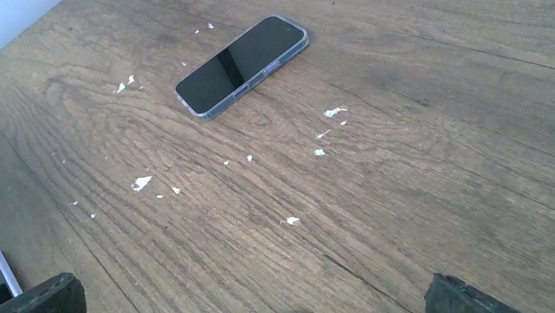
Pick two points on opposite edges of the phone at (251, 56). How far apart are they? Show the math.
Physical size ≈ 15.3 cm
Opposite edges: (186, 107), (296, 23)
Apparent size = √((296 - 186)² + (107 - 23)²) = 138 px
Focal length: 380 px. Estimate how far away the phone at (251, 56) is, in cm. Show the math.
Depth = focal length · physical size / apparent size = 380 · 15.3 / 138 = 42.1 cm
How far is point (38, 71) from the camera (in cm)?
57.4
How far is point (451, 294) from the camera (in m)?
0.083
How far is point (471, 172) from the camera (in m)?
0.274
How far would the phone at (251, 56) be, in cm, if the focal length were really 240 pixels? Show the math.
Depth = focal length · physical size / apparent size = 240 · 15.3 / 138 = 26.6 cm
